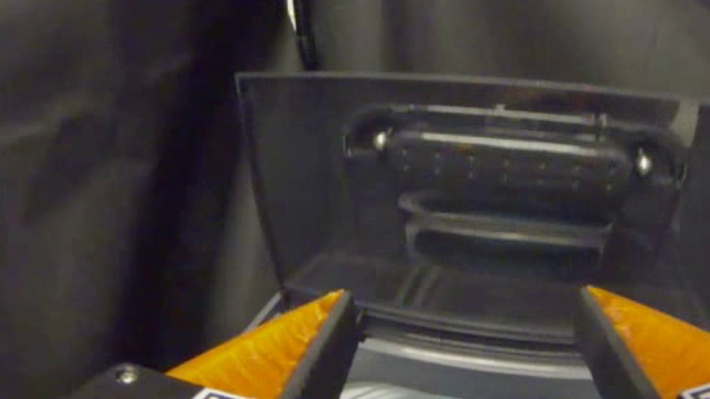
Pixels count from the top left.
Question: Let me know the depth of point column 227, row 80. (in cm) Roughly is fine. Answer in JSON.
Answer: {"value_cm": 41}

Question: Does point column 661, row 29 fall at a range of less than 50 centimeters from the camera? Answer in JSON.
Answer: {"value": true}

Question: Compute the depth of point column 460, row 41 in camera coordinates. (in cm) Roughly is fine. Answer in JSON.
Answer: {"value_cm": 42}

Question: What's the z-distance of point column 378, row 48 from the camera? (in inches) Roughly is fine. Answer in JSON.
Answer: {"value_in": 17}

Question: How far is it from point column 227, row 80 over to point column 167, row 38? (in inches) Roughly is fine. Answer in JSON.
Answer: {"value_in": 4}

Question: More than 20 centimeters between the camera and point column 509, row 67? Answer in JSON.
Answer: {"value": true}

